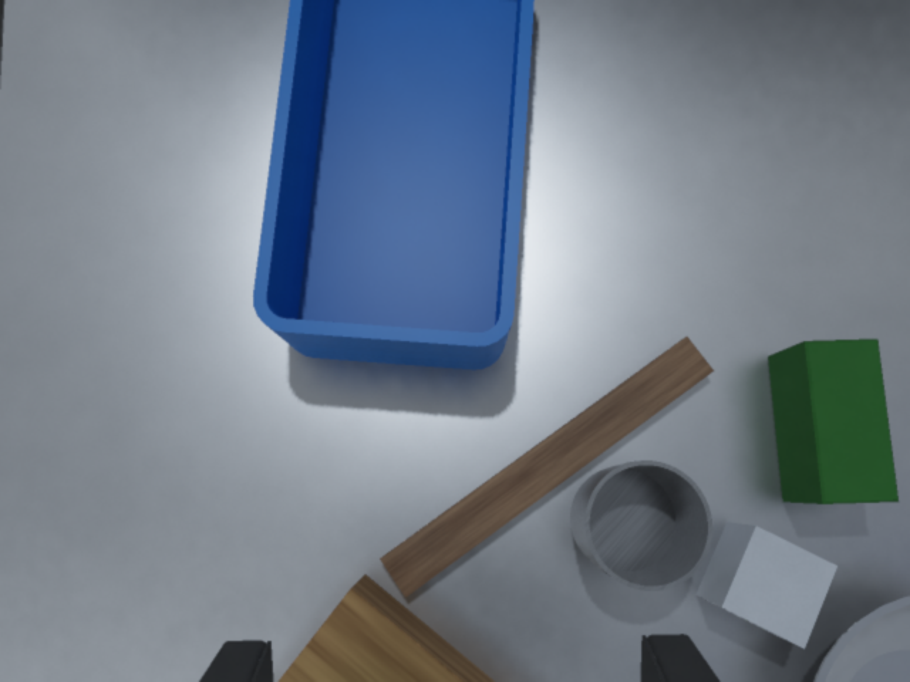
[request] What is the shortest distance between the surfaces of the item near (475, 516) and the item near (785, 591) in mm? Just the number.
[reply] 53
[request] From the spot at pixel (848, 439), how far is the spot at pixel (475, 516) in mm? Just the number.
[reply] 145
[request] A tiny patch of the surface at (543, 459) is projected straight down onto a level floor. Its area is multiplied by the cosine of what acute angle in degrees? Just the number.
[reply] 0
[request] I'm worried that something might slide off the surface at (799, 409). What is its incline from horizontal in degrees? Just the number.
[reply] 90
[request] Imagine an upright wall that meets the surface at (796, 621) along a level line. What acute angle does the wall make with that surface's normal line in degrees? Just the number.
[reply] 0
